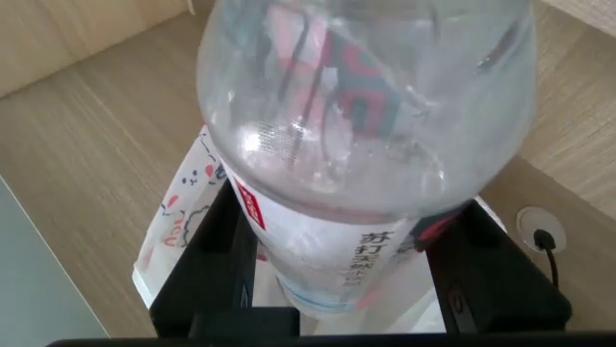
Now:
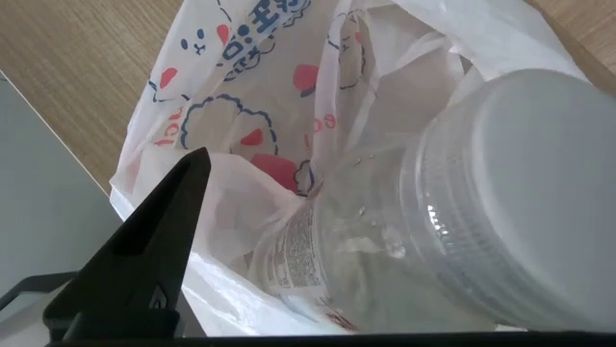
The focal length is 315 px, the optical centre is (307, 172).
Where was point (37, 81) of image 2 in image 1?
[69, 250]
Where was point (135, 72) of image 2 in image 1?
[136, 234]
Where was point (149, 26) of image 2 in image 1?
[149, 195]
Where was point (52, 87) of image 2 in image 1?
[79, 253]
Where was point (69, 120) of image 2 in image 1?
[88, 277]
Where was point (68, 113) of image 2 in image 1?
[88, 272]
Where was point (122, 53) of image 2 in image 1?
[128, 219]
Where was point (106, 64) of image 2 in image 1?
[117, 229]
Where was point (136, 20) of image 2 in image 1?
[140, 192]
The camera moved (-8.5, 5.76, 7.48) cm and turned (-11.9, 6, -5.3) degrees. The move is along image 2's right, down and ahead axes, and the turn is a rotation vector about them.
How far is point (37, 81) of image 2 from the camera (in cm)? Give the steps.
Same point in image 1: (69, 250)
Lens distortion: small
Without the rotation = (69, 250) rotated by (11.9, -6, 5.3) degrees = (15, 162)
Disparity in y = 162 − 81 = 81 px
Pixels from centre = 162 − 172 = -10 px
Depth = (focal length × move down − pixels from centre × move ahead) ÷ disparity = (315 × 5.76 − (-10) × 7.48) ÷ 81 = (1814.4 − (-74.8)) ÷ 81 = 1889.2 ÷ 81 = 23.3 cm
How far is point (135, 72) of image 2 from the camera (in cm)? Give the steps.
Same point in image 1: (136, 234)
Lens distortion: small
Without the rotation = (136, 234) rotated by (11.9, -6, 5.3) degrees = (91, 151)
Disparity in y = 151 − 72 = 79 px
Pixels from centre = 151 − 172 = -21 px
Depth = (focal length × move down − pixels from centre × move ahead) ÷ disparity = (315 × 5.76 − (-21) × 7.48) ÷ 79 = (1814.4 − (-157.08)) ÷ 79 = 1971.48 ÷ 79 = 25.0 cm
